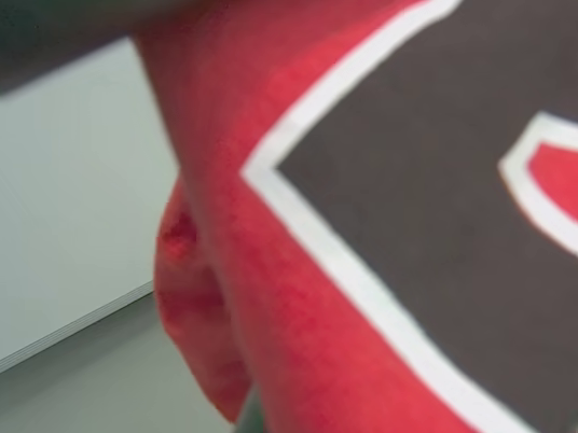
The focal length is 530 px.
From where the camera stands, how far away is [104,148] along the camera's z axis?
1.879ft

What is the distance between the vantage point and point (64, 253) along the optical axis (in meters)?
0.600

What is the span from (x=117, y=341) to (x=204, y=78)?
2.345 ft

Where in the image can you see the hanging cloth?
[463,255]

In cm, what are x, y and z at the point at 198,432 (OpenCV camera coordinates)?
(-10.0, 24.2, 60.5)

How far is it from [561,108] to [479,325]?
0.026 m

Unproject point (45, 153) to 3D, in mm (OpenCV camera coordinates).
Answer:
(-237, -62, 535)

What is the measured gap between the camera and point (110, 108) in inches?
21.91

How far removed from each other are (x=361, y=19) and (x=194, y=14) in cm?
1.9

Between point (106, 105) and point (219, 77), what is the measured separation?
53.4cm

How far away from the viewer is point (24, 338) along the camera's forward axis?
24.34 inches

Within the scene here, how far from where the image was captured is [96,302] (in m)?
0.662

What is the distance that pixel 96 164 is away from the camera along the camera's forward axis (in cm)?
57.6

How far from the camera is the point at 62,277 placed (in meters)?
0.613

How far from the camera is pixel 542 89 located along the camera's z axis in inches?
2.21
